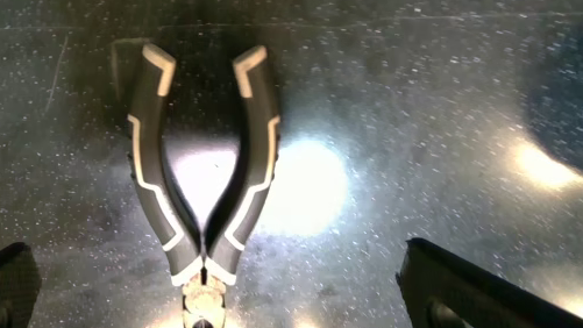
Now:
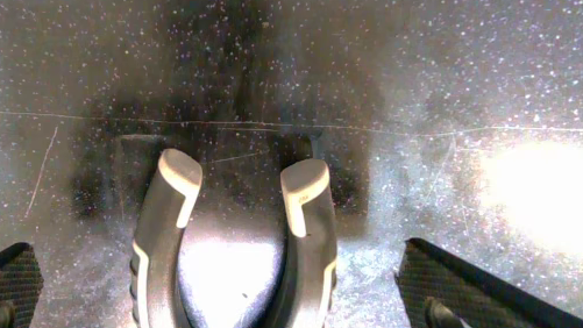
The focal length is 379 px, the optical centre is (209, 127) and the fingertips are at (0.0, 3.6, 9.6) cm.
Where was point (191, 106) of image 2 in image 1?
[165, 14]
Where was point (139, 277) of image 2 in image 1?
[133, 140]
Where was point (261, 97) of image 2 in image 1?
[215, 4]
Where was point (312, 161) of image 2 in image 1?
[254, 46]
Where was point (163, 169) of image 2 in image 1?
[145, 52]
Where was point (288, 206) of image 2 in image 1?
[236, 74]
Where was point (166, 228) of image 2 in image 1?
[151, 97]
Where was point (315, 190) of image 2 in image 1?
[256, 60]
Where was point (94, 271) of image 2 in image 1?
[100, 152]
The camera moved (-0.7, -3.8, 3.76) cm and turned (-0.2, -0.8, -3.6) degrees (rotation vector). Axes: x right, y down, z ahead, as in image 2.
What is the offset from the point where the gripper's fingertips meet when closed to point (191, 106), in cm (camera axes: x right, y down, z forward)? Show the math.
In image 1: (165, 14)
Lens distortion: small
With the camera's turn undone = (165, 14) rotated by (0.2, 0.8, 3.6) degrees = (178, 10)
Parallax in y = 10 - 106 = -96 px
Pixels from centre = 10 - 127 = -117 px
Depth = (focal length · move down - pixels from centre · move ahead) / parallax = (379 · (-3.8) - (-117) · 3.76) / (-96) = (-1440.2 - (-439.92)) / (-96) = -1000.28 / (-96) = 10.4 cm
Right of the camera = (x - centre x) · depth / focal length = (191 - 209) · 10.4 / 379 = -0.5 cm
Down from the camera = (y - centre y) · depth / focal length = (106 - 127) · 10.4 / 379 = -0.6 cm
Offset = (right, down, depth) - fingertips = (-0.5, -0.6, 10.4) - (0.0, 3.6, 9.6) = (-0.5, -4.2, 0.8) cm
Would closing now pinch that exact spot? no
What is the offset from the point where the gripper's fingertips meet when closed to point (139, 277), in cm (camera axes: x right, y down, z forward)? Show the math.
In image 1: (133, 140)
Lens distortion: small
With the camera's turn undone = (133, 140) rotated by (0.2, 0.8, 3.6) degrees = (138, 134)
Parallax in y = 134 - 277 = -143 px
Pixels from centre = 134 - 127 = 7 px
Depth = (focal length · move down - pixels from centre · move ahead) / parallax = (379 · (-3.8) - 7 · 3.76) / (-143) = (-1440.2 - 26.32) / (-143) = -1466.52 / (-143) = 10.3 cm
Right of the camera = (x - centre x) · depth / focal length = (139 - 209) · 10.3 / 379 = -1.9 cm
Down from the camera = (y - centre y) · depth / focal length = (277 - 127) · 10.3 / 379 = 4.1 cm
Offset = (right, down, depth) - fingertips = (-1.9, 4.1, 10.3) - (0.0, 3.6, 9.6) = (-1.9, 0.5, 0.7) cm
Would closing now pinch that exact spot? yes
